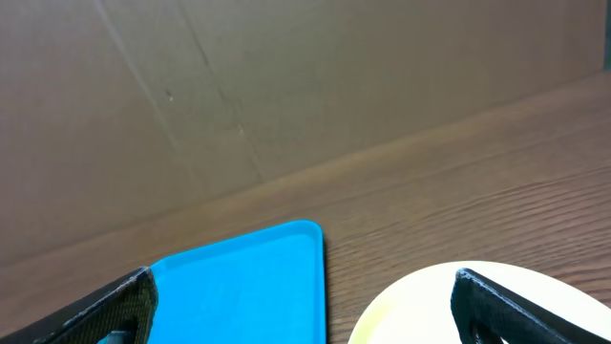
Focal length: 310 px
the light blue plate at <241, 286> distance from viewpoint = 39 cm
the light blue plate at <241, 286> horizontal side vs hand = left
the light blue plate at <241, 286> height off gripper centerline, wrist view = 22 cm down
